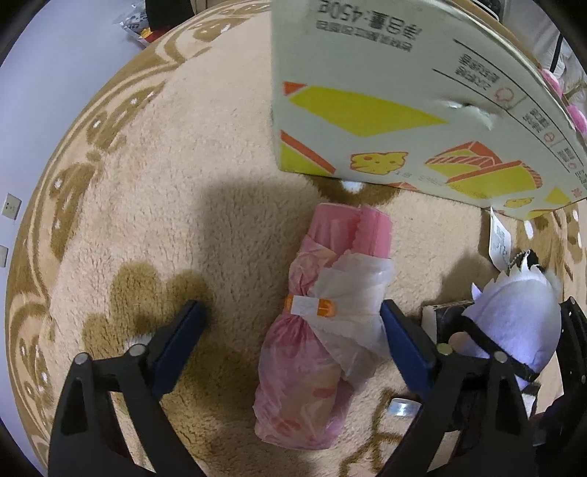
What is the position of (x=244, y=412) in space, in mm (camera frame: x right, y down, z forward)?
(-25, 95, 95)

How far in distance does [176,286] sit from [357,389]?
11.1 centimetres

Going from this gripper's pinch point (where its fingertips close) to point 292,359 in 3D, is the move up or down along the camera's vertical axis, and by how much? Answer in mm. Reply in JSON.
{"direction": "down", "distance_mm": 20}

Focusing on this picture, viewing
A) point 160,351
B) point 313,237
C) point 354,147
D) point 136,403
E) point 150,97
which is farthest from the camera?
point 150,97

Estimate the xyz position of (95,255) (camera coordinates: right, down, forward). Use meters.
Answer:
(-0.136, 0.011, 0.114)

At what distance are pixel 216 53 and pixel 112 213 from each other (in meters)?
0.18

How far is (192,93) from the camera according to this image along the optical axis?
0.15 metres

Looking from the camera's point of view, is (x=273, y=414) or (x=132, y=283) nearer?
(x=273, y=414)

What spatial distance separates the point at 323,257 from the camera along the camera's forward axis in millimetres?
106

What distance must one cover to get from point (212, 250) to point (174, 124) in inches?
4.06

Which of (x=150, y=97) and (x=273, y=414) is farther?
(x=150, y=97)

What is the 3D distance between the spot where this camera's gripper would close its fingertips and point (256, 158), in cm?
8.6

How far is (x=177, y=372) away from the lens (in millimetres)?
77

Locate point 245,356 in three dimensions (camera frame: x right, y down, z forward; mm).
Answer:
(-23, 61, 105)

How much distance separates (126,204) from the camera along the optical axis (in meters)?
0.12

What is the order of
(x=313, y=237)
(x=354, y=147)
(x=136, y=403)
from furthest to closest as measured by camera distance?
(x=313, y=237) > (x=354, y=147) > (x=136, y=403)

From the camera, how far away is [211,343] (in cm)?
10.6

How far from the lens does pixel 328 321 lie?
0.317 ft

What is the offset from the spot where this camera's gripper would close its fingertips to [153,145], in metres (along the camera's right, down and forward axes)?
(-0.099, -0.103, 0.003)

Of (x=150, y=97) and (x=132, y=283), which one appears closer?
(x=132, y=283)

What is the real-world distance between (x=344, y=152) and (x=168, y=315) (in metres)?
0.12

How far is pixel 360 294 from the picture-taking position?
0.10 meters

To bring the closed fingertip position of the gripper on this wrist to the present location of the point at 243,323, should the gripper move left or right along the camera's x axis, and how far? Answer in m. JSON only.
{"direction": "left", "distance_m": 0.024}

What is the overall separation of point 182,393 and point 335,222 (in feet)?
0.42

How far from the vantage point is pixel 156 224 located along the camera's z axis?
0.12 metres

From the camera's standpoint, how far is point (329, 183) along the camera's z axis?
0.13 metres

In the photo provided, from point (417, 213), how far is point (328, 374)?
10.8cm
